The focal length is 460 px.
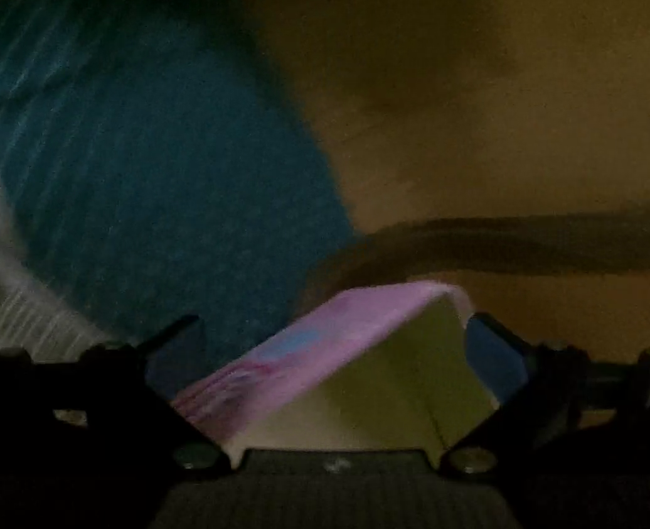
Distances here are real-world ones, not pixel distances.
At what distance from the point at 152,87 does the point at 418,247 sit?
0.595ft

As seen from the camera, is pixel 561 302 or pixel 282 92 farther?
pixel 282 92

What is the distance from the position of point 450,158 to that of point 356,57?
0.08 meters

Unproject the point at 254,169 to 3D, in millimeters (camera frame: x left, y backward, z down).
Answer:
(41, -267, -55)

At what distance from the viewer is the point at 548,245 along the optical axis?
0.755 ft

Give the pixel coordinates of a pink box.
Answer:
[322,341]

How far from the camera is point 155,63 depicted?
22.5cm

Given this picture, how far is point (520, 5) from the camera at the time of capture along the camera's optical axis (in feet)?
0.57

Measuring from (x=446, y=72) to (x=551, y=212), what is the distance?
0.09m

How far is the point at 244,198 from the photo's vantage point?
10.31 inches

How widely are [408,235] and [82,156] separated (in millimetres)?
193

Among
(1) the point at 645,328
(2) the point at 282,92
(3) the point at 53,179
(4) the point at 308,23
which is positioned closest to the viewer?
(3) the point at 53,179

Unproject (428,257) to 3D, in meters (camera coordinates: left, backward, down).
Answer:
(-0.063, -0.282, -0.004)

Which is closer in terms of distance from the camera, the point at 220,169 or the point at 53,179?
the point at 53,179

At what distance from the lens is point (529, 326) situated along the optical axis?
254mm

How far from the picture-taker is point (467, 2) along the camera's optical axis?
190mm

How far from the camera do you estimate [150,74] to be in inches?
8.79

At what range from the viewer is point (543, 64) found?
185mm
